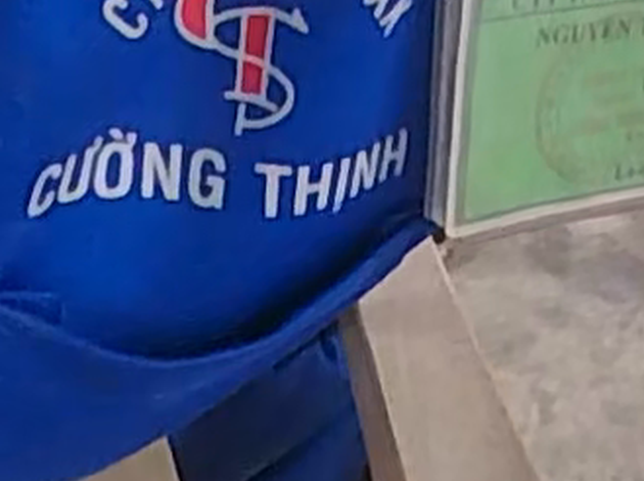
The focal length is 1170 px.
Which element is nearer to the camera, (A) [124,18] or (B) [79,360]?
(A) [124,18]

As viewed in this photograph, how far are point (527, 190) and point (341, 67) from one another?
0.051 metres

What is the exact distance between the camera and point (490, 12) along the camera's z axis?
21.6 cm

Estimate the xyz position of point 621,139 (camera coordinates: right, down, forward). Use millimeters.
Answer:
(63, -21, 242)

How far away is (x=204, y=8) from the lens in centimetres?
21.5

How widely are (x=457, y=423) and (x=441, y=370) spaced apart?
0.024 meters

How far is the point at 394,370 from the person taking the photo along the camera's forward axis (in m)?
0.331

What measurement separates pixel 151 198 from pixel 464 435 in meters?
0.124

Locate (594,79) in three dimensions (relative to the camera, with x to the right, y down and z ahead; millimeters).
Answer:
(55, -33, 233)

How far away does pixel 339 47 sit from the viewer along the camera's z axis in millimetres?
209

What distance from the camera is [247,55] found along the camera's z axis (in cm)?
21.5

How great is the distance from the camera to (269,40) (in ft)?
0.697

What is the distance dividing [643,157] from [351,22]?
78 mm

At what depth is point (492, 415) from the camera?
1.041ft

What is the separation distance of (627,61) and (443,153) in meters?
0.045

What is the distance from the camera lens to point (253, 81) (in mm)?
216

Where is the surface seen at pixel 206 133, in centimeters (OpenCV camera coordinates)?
(-2.1, -2.0, 22.2)

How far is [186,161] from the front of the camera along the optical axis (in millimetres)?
223

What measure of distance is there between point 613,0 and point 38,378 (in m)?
0.132

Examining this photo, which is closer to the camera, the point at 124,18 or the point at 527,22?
the point at 124,18
